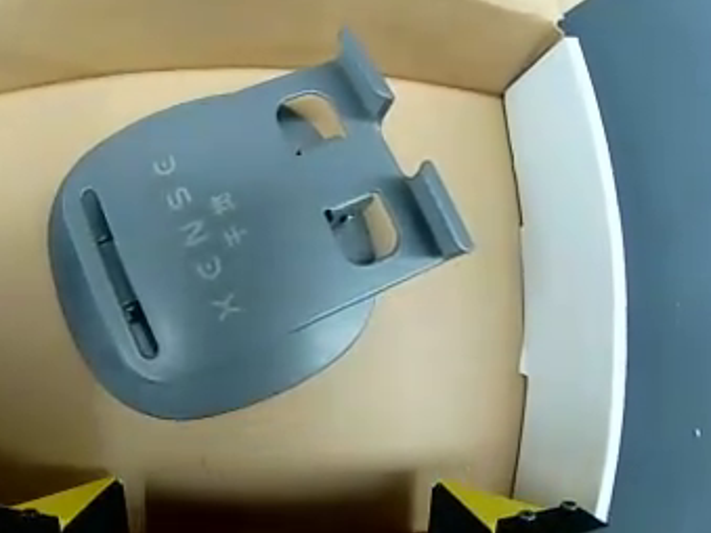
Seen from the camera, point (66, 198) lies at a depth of 0.083 metres.
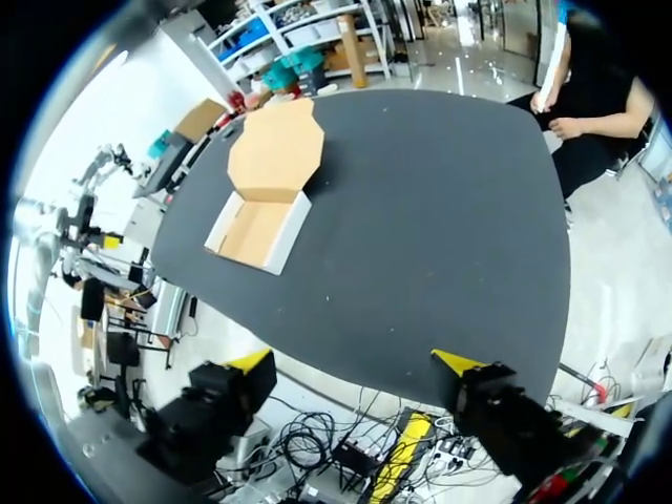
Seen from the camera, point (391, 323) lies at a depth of 0.279 metres.
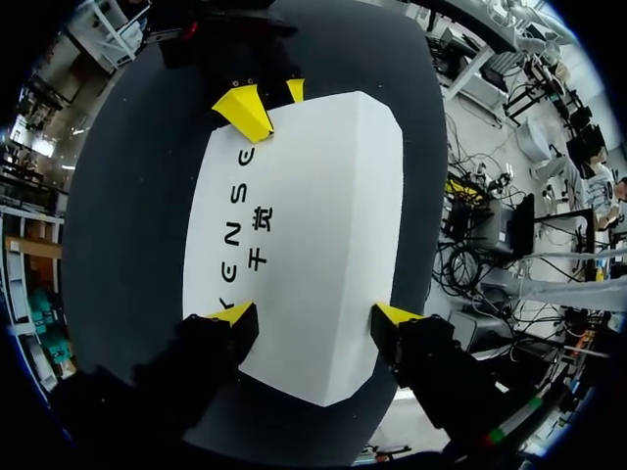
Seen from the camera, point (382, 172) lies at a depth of 0.107 metres.
